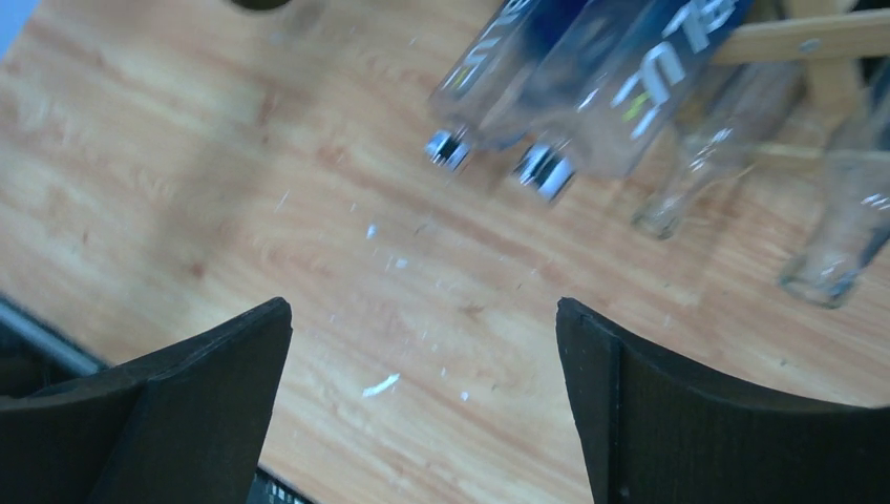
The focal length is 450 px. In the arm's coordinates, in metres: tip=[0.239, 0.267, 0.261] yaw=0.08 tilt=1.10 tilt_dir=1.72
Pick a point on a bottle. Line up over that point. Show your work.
Bottle: pixel (755, 104)
Where the gripper would land: (469, 335)
Offset right in the picture ≈ 0.202 m
Offset up in the picture ≈ 0.152 m
Picture right, in the arm's axes = (cos(yaw), sin(yaw)) = (cos(0.08), sin(0.08)) = (0.997, 0.080)
Picture up, in the arm's axes = (-sin(yaw), cos(yaw)) = (-0.080, 0.997)
Move = offset right × picture right + offset up × picture up = 0.202 × (0.997, 0.080) + 0.152 × (-0.080, 0.997) = (0.189, 0.168) m
Goal = tip + move = (0.239, 0.267) + (0.189, 0.168) = (0.428, 0.435) m
Length of the move = √(0.189² + 0.168²) = 0.253 m
Lined up already (within 0.02 m)? 0.253 ≥ 0.02, so no
